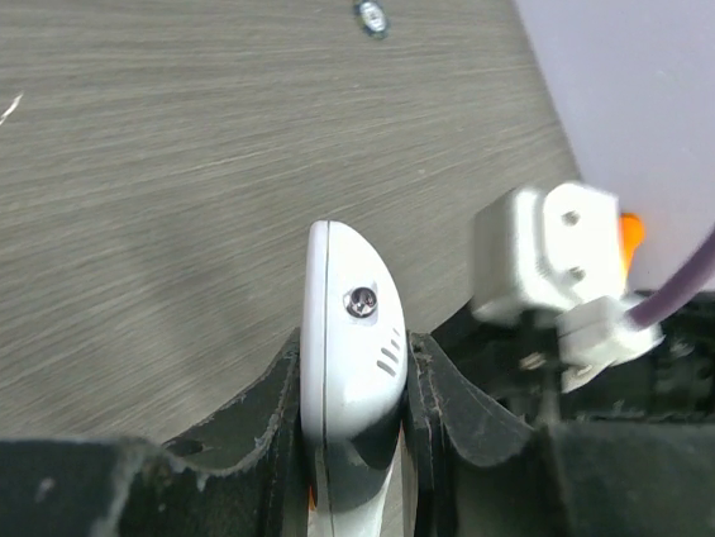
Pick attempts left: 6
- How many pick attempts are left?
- There are 6 pick attempts left.
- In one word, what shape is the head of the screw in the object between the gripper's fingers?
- Round
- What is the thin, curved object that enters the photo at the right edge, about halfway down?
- A purple cable
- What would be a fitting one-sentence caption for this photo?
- A black gripper holds a white object with a rounded end above a grey wood-grain surface.
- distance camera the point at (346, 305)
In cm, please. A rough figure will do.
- Approximately 10 cm
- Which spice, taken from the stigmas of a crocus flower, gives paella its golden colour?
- Saffron
